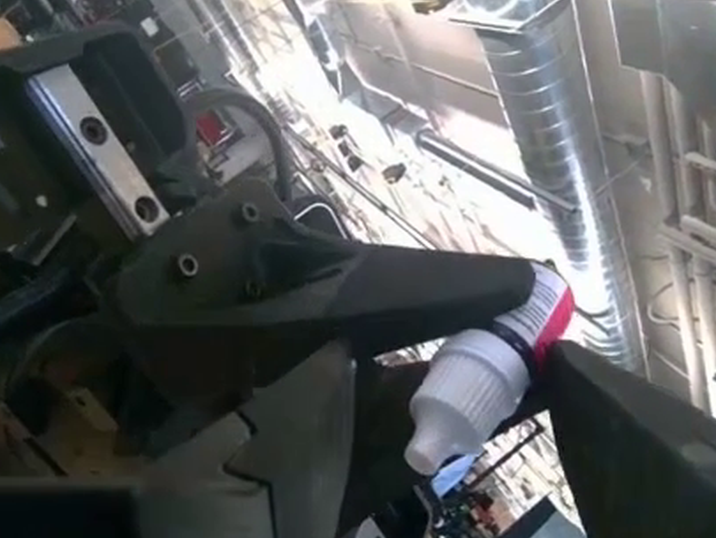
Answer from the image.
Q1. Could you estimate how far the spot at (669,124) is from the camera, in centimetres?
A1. 238.5 centimetres.

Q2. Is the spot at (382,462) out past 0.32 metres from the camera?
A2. No.

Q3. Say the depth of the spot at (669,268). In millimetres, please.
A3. 2997 millimetres.

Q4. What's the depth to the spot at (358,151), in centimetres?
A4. 450.4 centimetres.

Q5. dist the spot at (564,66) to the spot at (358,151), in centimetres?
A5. 219.8 centimetres.

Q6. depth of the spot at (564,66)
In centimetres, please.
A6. 250.4 centimetres.

